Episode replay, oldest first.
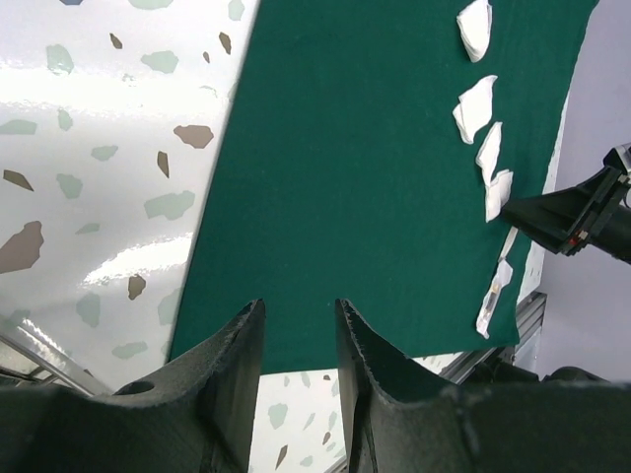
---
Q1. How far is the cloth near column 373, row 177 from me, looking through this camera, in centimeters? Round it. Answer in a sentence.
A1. That's 30 cm.

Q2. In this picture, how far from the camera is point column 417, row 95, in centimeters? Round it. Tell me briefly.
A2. 32 cm from the camera.

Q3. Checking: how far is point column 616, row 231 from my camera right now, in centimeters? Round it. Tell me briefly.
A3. Around 44 cm.

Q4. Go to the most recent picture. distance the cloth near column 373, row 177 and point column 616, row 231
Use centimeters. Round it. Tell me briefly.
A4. Roughly 33 cm in a straight line.

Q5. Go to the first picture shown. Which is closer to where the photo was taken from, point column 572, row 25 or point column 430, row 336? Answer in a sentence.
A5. Point column 430, row 336 is closer to the camera.

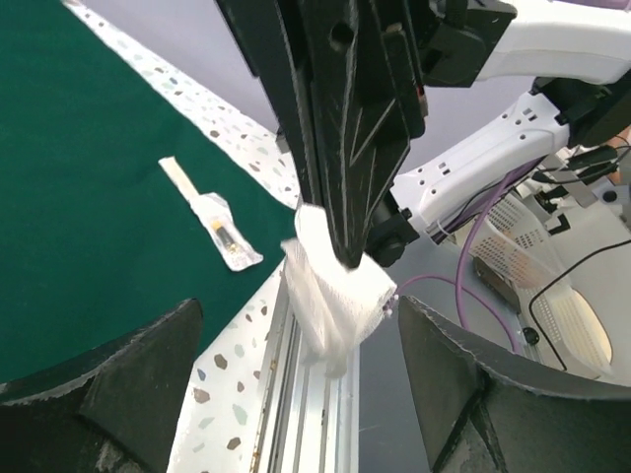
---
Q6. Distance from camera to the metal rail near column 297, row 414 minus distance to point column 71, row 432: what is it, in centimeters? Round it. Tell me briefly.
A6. 32 cm more distance.

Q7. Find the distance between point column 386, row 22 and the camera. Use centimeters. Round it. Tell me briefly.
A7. 16 cm or so.

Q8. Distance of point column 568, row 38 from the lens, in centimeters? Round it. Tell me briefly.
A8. Close to 30 cm.

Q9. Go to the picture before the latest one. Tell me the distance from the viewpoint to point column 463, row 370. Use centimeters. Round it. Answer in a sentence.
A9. I'd estimate 53 cm.

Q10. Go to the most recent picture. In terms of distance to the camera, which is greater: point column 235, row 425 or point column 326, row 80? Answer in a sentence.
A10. Point column 235, row 425 is further away.

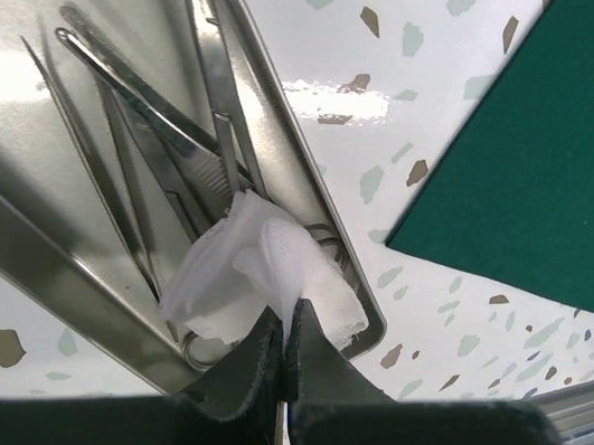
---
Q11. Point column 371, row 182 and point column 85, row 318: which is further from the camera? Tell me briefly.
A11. Point column 371, row 182.

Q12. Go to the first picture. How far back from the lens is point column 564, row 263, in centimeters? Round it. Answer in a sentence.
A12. Its depth is about 75 cm.

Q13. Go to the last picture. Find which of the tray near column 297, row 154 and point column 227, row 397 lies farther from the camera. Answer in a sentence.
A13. The tray near column 297, row 154 lies farther out.

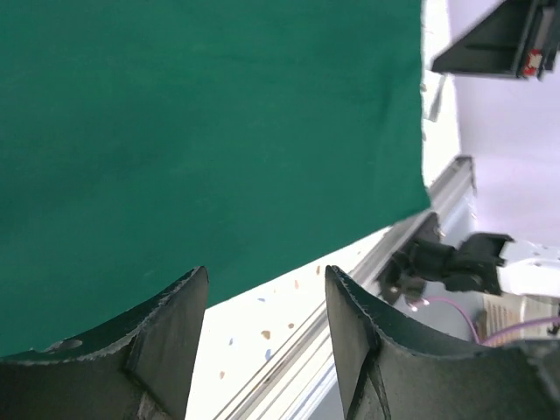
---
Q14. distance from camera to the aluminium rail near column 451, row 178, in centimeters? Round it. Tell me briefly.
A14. Roughly 68 cm from the viewpoint.

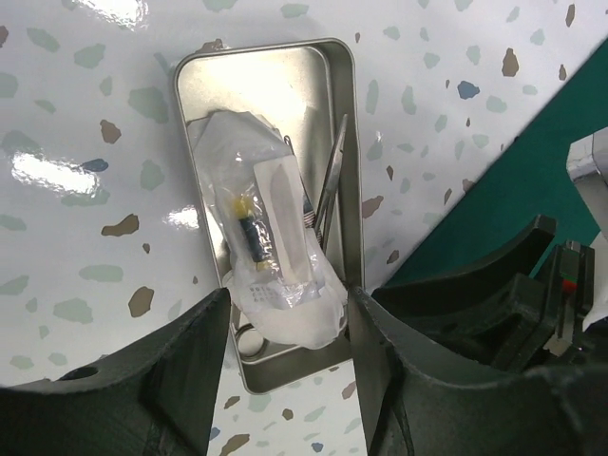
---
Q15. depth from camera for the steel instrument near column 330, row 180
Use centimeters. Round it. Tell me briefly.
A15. Approximately 21 cm.

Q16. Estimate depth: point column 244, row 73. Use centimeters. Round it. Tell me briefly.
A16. About 19 cm.

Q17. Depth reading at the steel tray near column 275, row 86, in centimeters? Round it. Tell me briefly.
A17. 20 cm from the camera.

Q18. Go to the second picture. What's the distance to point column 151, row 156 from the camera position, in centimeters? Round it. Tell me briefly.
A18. Roughly 48 cm from the viewpoint.

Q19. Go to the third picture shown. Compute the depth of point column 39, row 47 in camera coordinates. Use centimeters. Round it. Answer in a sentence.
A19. Its depth is about 12 cm.

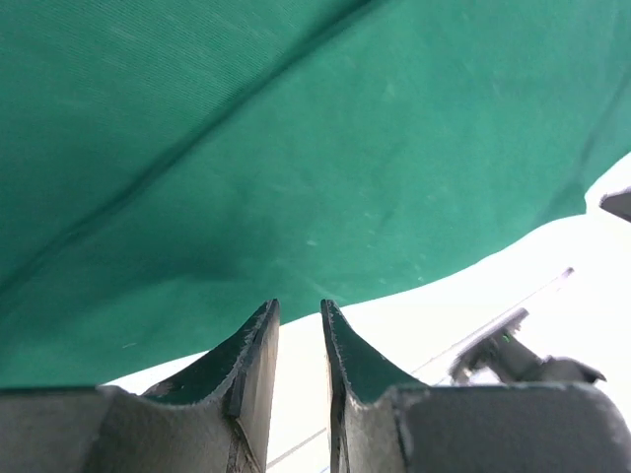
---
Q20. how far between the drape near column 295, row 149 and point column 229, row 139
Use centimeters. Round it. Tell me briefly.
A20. approx 4 cm

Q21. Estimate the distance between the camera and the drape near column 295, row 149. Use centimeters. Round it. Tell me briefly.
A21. Around 17 cm.

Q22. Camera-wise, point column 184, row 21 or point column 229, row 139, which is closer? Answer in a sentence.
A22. Point column 184, row 21 is closer to the camera.

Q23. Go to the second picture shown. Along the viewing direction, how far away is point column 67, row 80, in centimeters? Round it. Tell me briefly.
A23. About 47 cm from the camera.

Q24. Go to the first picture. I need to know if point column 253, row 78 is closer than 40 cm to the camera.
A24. yes

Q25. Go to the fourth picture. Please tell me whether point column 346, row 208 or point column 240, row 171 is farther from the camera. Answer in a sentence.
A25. That's point column 346, row 208.

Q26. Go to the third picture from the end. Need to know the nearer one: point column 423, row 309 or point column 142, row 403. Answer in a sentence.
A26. Point column 142, row 403 is closer to the camera.

